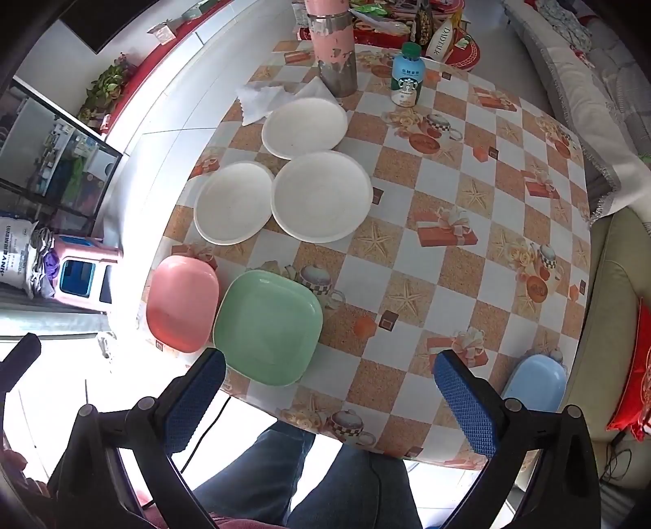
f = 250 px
When point (110, 244) and point (411, 377) are compared by camera distance, the farther is point (110, 244).
When point (410, 363) and point (142, 177) are compared by camera distance, the farther is point (142, 177).
When point (186, 132) and point (491, 222) are compared by camera distance, the farther is point (186, 132).
The range from the camera to point (539, 266) is 30 cm.
Point (411, 377) and point (110, 244) are 162 cm apart.
